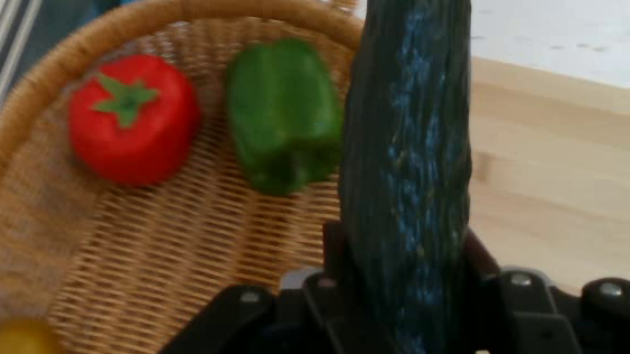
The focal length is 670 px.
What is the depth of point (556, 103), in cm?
44.4
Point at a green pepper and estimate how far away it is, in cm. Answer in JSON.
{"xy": [284, 117], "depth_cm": 36.9}
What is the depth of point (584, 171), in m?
0.423
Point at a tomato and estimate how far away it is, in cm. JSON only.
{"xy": [132, 119], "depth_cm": 37.7}
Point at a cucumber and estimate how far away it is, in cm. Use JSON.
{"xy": [413, 132], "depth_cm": 14.9}
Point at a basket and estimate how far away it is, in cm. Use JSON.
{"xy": [59, 245], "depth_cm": 41.4}
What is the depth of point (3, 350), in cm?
34.0
